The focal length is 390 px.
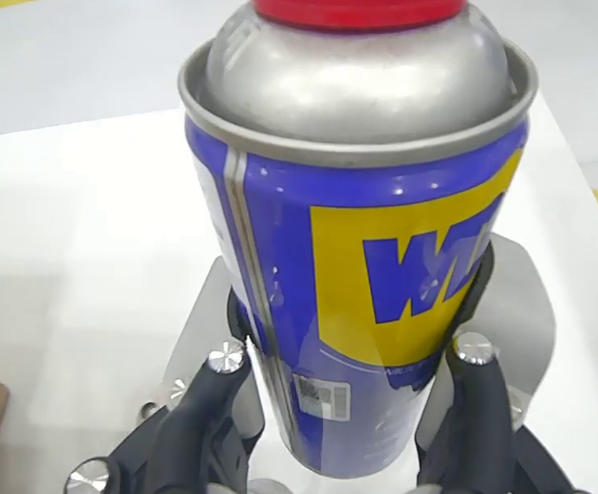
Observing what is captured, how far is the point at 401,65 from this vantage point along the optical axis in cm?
5.9

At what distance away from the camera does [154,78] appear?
1.447 metres

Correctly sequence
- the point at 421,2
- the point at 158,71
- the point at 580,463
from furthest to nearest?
the point at 158,71 → the point at 580,463 → the point at 421,2

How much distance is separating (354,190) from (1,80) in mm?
2045

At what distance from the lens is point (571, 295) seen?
27.4cm

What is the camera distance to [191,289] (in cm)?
31.8

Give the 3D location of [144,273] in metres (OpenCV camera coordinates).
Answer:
(-0.130, 0.022, 0.330)

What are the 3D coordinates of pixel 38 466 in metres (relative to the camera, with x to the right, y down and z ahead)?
(-0.181, 0.151, 0.268)

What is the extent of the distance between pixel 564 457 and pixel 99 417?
31.8 cm

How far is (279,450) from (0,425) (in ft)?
0.676

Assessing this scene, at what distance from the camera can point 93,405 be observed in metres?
0.283

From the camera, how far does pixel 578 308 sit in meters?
0.269

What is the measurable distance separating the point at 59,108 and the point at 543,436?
169.3 centimetres

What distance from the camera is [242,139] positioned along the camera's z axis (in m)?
0.063

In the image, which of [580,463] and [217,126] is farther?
[580,463]

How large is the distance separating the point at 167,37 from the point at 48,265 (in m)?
1.524

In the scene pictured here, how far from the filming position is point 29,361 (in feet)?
1.004

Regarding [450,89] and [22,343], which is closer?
[450,89]

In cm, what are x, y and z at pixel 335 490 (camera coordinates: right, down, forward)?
(2.1, 15.5, 23.8)

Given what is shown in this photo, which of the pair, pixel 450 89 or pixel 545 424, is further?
pixel 545 424

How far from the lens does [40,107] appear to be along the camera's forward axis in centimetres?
145.9

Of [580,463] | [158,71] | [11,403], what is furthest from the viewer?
[158,71]

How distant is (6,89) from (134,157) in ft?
5.232
